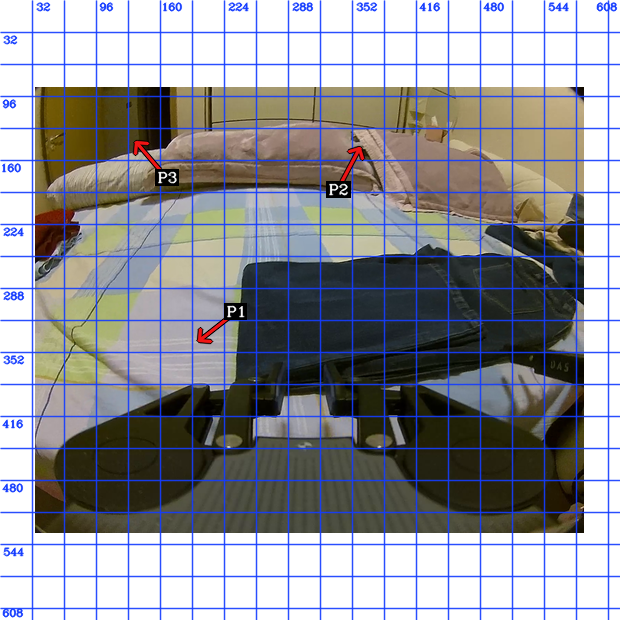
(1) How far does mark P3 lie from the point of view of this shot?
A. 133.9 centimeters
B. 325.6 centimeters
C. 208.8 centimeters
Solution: C. 208.8 centimeters
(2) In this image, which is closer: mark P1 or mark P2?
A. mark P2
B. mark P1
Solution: B. mark P1
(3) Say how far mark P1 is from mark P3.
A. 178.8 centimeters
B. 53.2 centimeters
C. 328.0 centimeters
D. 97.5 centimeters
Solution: C. 328.0 centimeters
